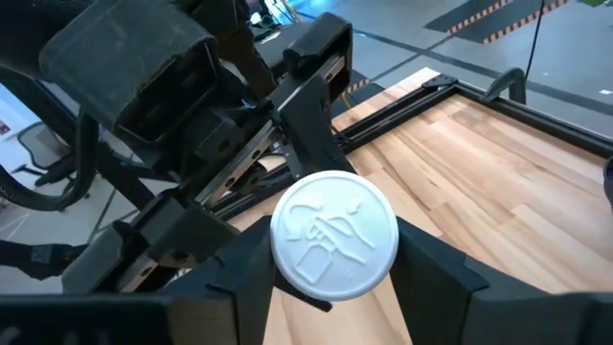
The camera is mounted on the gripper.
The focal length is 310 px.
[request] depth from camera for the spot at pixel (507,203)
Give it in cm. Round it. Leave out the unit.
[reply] 46
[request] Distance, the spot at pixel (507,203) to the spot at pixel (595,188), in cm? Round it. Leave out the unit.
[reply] 11
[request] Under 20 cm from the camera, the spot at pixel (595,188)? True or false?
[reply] False
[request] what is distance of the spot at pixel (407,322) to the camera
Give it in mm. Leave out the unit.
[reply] 87
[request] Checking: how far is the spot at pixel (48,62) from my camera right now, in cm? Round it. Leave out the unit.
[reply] 10
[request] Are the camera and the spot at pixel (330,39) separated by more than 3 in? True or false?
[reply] True
